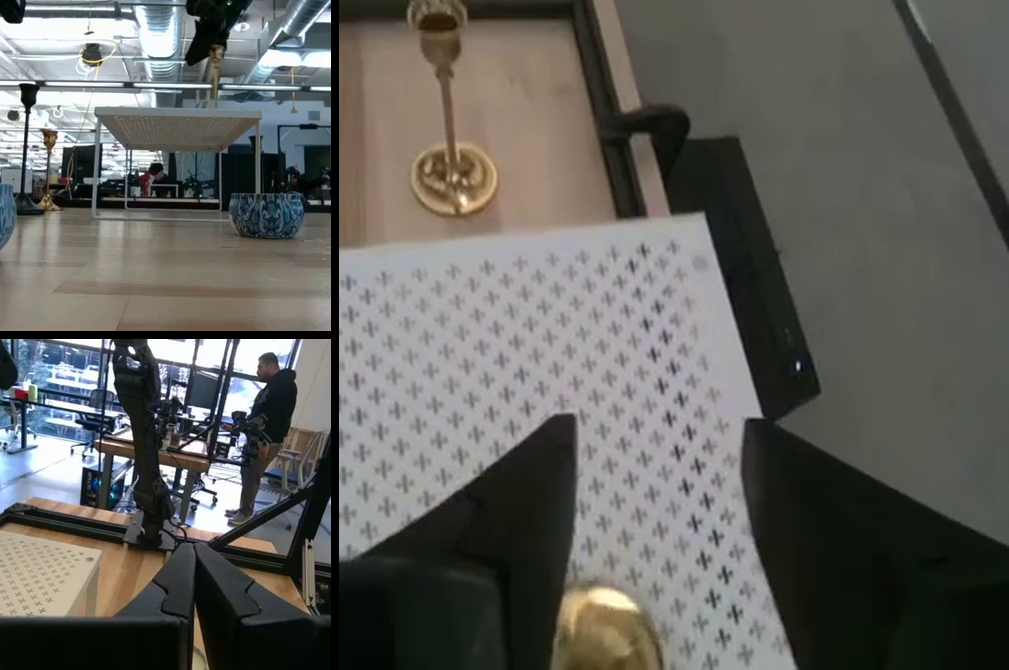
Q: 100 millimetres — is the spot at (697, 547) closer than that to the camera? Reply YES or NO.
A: NO
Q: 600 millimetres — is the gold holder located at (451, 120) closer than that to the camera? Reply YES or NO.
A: YES
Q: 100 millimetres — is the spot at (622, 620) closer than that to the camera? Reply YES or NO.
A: NO
